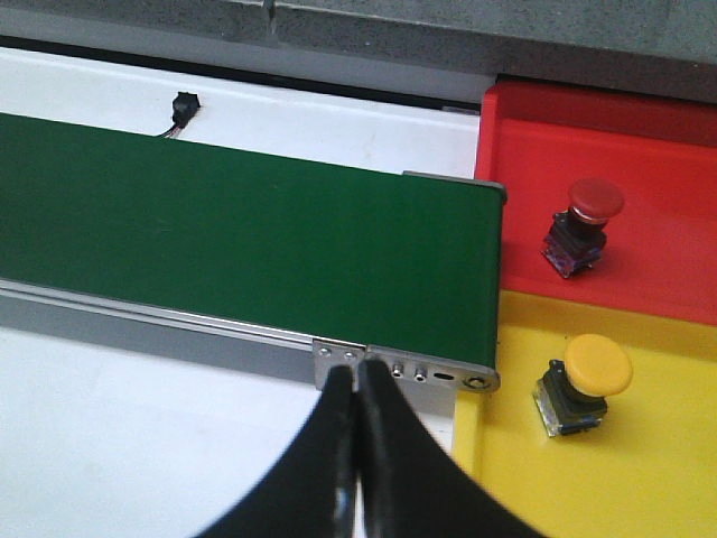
Q: which is closer to the gripper's fingertips, the red button seen at [596, 198] or the yellow button seen at [598, 367]? give the object's name.
A: The yellow button
Q: If the gripper has to avoid the yellow tray seen at [635, 475], which way should it move vertically in the image, up or down?
A: Up
Q: In the frame, is the yellow tray seen at [635, 475] left or right of the gripper jaws?
A: Right
